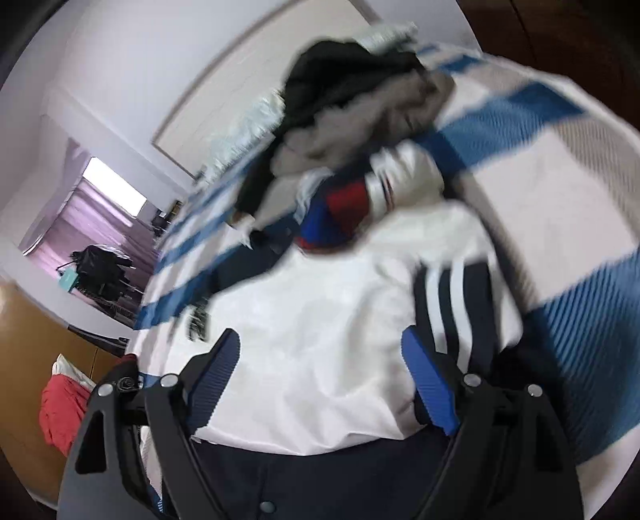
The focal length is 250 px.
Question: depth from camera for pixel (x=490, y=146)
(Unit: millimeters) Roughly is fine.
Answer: 207 millimeters

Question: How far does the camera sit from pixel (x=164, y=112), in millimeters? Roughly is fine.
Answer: 1293 millimeters

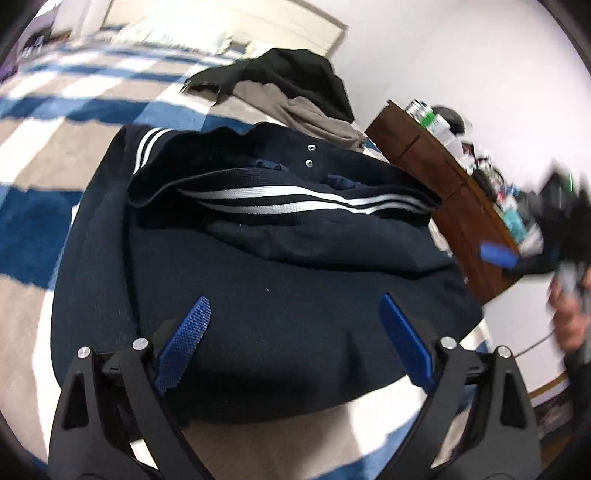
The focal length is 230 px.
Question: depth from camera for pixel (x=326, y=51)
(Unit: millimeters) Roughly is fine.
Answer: 1313 millimeters

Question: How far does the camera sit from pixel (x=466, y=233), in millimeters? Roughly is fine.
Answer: 787 millimeters

